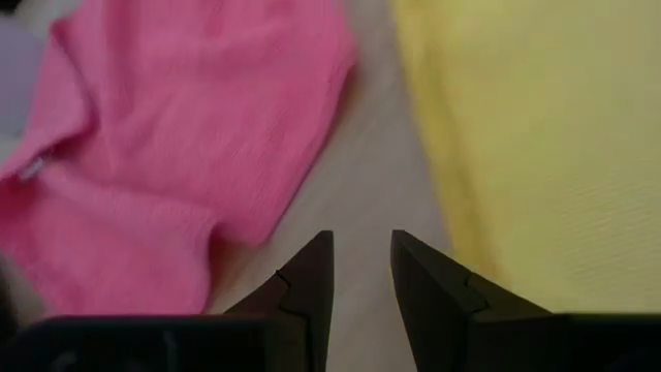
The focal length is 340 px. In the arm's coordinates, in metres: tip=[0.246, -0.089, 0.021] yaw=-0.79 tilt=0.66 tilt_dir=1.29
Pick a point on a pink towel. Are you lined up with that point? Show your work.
Pink towel: pixel (161, 159)
Going straight down, the gripper lands at: (388, 250)
Offset right in the picture ≈ -0.137 m
Offset up in the picture ≈ 0.057 m
Picture right, in the arm's axes = (cos(yaw), sin(yaw)) = (cos(-0.79), sin(-0.79)) = (0.704, -0.710)
Picture up, in the arm's axes = (-sin(yaw), cos(yaw)) = (0.710, 0.704)
Move = offset right × picture right + offset up × picture up = -0.137 × (0.704, -0.710) + 0.057 × (0.710, 0.704) = (-0.056, 0.137) m
Target = tip + move = (0.246, -0.089) + (-0.056, 0.137) = (0.190, 0.048) m
Length of the move = √((-0.056)² + 0.137²) = 0.148 m
Lined up (within 0.02 m)? 0.148 ≥ 0.02, so no
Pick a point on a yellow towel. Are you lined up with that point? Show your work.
Yellow towel: pixel (533, 71)
Going straight down, the gripper lands at: (388, 250)
Offset right in the picture ≈ 0.065 m
Offset up in the picture ≈ 0.074 m
Picture right, in the arm's axes = (cos(yaw), sin(yaw)) = (cos(-0.79), sin(-0.79)) = (0.704, -0.710)
Picture up, in the arm's axes = (-sin(yaw), cos(yaw)) = (0.710, 0.704)
Move = offset right × picture right + offset up × picture up = 0.065 × (0.704, -0.710) + 0.074 × (0.710, 0.704) = (0.098, 0.006) m
Target = tip + move = (0.246, -0.089) + (0.098, 0.006) = (0.344, -0.083) m
Length of the move = √(0.098² + 0.006²) = 0.098 m
Lined up (within 0.02 m)? 0.098 ≥ 0.02, so no
